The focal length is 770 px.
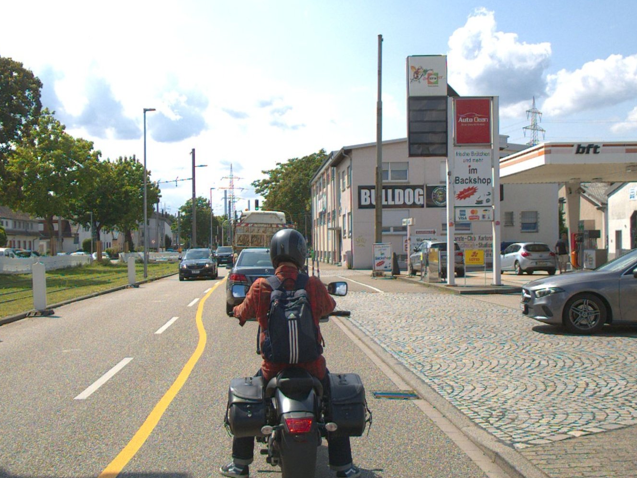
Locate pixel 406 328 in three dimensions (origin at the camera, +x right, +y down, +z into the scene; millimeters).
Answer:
(1643, 1591, 14435)

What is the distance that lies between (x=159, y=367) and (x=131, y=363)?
540 mm

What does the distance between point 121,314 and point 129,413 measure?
1106cm

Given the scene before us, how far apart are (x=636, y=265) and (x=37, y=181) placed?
4754 centimetres

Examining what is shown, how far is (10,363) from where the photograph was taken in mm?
10618

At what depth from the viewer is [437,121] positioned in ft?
85.2

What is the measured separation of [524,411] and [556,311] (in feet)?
19.5

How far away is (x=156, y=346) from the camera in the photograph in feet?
39.4

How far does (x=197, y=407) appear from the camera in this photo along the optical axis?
735 cm

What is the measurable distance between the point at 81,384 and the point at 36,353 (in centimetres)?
339

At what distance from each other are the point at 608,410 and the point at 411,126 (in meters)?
19.3

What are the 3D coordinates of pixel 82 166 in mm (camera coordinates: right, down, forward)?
(-17564, -5162, 56809)

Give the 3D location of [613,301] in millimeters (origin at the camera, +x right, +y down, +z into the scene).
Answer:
(4802, 982, 12814)

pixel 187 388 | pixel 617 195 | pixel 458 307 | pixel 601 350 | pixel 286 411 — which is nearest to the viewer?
pixel 286 411

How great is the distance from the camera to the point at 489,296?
2214 centimetres

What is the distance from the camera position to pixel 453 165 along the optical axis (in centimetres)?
2592

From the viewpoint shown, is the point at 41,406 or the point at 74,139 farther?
the point at 74,139

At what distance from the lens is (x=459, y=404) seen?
7578mm

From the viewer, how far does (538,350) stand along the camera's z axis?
35.3 feet

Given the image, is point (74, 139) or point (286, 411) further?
point (74, 139)

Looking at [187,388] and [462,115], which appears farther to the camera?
[462,115]

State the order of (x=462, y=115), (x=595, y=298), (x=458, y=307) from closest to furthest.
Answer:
(x=595, y=298) → (x=458, y=307) → (x=462, y=115)

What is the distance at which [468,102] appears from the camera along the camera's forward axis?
2591 centimetres
